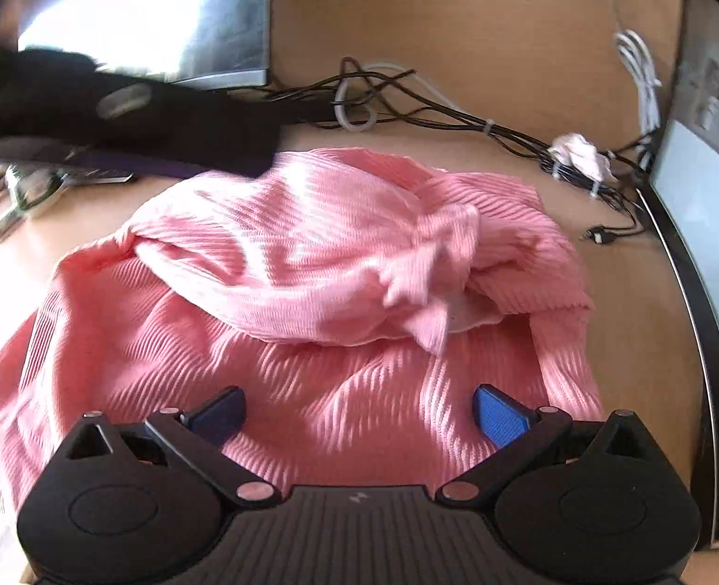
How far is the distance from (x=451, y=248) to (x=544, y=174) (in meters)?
0.273

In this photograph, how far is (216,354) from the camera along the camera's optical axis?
0.431 ft

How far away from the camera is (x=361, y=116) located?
400 mm

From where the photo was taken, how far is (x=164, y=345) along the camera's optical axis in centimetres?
13.3

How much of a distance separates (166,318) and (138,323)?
0.017 meters

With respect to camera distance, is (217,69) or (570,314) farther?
(217,69)

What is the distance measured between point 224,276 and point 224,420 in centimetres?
6.4

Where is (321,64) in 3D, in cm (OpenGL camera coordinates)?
(-5.2, 30.8, -39.6)

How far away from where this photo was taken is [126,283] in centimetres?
15.4

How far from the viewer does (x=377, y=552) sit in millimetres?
40

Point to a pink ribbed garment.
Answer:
[308,280]

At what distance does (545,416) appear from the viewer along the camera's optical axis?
3.19 inches

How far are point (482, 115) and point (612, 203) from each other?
18.4 centimetres

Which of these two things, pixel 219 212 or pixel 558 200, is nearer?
pixel 219 212

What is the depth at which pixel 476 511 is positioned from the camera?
51 mm

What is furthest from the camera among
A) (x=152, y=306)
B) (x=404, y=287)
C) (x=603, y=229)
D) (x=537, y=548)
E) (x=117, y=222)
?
(x=117, y=222)

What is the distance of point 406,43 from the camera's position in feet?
1.107

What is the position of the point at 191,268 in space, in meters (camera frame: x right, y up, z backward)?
(-0.075, 0.011, -0.143)
